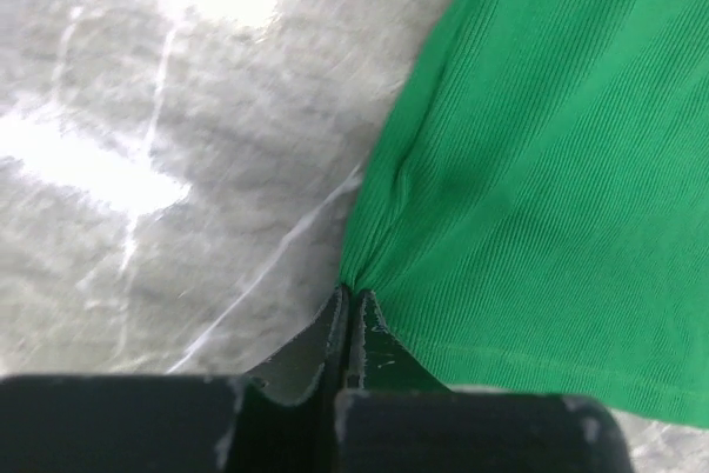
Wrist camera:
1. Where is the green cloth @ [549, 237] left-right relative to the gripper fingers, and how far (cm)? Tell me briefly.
Probably 7.0 cm right.
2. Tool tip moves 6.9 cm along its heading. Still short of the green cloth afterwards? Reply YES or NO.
NO
